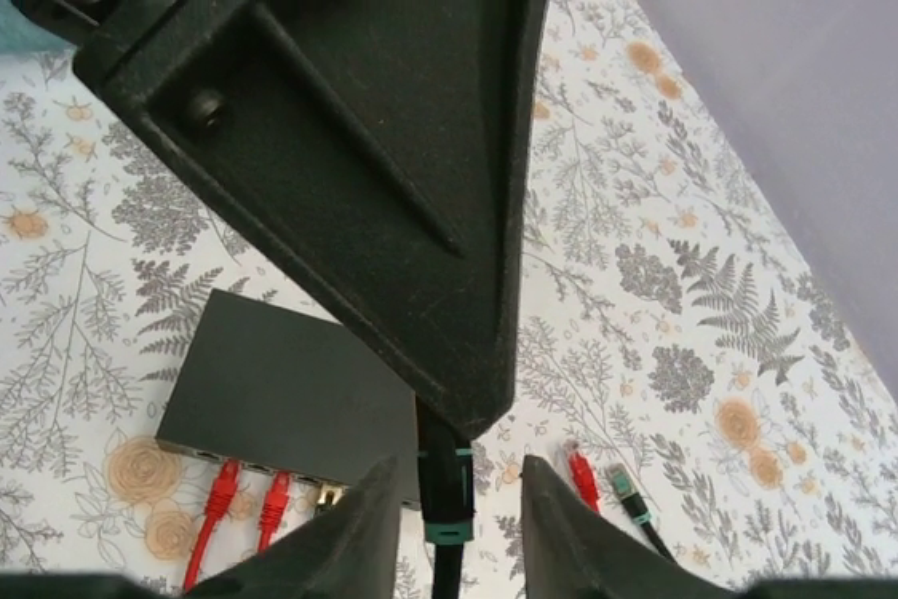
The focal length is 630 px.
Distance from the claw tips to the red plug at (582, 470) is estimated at 28.6 centimeters.
